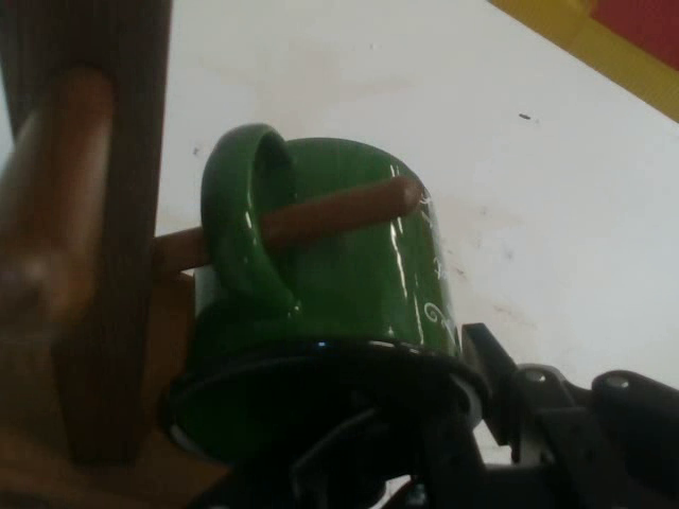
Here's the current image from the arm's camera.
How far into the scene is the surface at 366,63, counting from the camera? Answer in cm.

The scene depth at the surface at 366,63 is 43 centimeters.

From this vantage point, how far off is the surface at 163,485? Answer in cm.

The distance from the camera to the surface at 163,485 is 23 centimeters.

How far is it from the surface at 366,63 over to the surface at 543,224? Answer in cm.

Taking depth into account, the surface at 366,63 and the surface at 543,224 are 16 centimeters apart.

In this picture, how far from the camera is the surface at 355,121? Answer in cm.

The photo places the surface at 355,121 at a depth of 40 centimeters.

